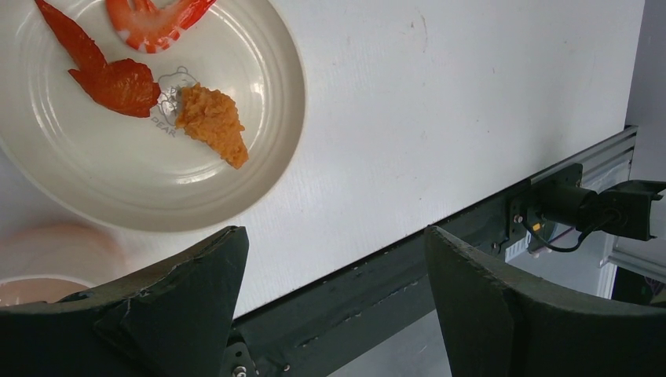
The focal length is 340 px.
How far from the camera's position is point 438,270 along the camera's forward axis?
12.8 centimetres

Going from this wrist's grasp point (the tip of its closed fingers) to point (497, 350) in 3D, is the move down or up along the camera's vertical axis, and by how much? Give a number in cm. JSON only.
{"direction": "down", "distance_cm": 2.0}

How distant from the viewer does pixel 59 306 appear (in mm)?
61

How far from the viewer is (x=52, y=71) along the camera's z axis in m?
0.208

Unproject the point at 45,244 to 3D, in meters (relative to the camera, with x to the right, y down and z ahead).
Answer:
(-0.173, 0.031, 0.199)

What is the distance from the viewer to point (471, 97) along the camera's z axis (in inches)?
16.02

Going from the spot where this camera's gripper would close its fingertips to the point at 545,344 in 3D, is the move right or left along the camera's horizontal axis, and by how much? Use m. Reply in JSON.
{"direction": "right", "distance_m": 0.040}

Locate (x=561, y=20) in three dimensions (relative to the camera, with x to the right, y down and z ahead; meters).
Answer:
(0.303, -0.235, 0.457)

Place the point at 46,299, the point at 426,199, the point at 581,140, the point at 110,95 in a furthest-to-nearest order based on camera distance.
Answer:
1. the point at 581,140
2. the point at 426,199
3. the point at 46,299
4. the point at 110,95

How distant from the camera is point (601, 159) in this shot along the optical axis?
61.5 cm

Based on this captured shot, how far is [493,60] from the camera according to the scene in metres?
0.411

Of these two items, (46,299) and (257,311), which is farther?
(257,311)

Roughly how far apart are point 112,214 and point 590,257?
845 millimetres

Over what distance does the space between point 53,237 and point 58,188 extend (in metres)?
0.031

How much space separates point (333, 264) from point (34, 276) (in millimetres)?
251

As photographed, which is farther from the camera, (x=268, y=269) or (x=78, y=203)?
(x=268, y=269)

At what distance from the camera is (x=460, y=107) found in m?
0.402

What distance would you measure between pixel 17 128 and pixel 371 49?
0.896 ft

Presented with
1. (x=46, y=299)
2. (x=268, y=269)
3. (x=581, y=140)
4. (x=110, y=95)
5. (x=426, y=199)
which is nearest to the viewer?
(x=110, y=95)

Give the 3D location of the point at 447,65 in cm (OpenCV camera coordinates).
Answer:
(12.1, -14.1, 37.6)

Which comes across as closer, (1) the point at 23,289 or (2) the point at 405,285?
(1) the point at 23,289

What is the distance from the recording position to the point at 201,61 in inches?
9.90

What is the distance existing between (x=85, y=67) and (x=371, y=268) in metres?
0.320

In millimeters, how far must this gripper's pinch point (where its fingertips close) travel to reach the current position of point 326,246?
211

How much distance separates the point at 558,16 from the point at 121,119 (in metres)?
0.529

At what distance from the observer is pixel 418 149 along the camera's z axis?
386 millimetres

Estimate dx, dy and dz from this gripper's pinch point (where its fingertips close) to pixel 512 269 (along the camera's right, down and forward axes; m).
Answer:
(0.050, 0.003, -0.055)
